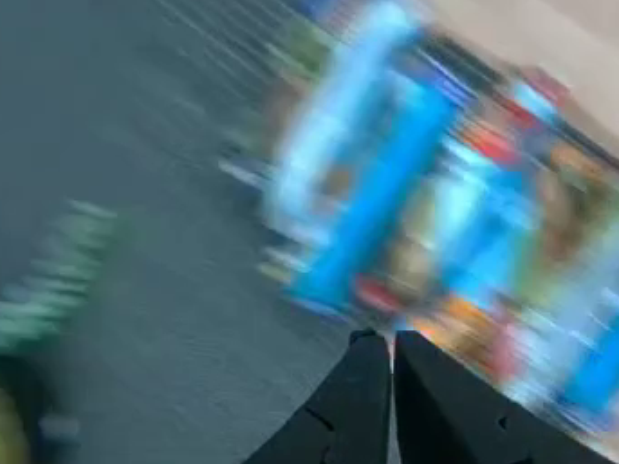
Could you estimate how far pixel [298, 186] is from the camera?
11.0 in
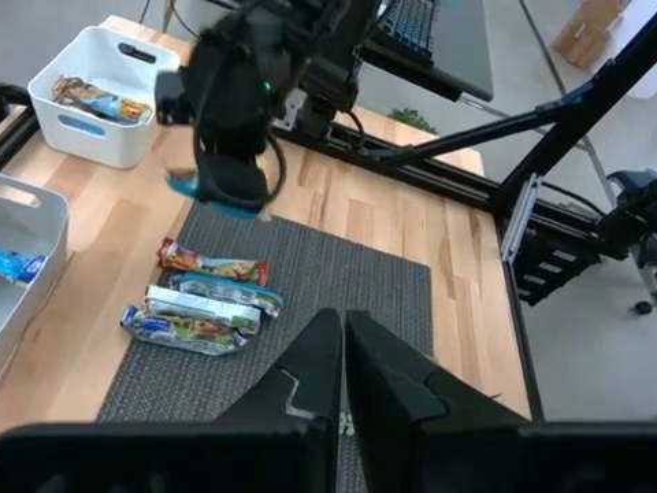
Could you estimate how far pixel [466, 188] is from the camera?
31.8 in
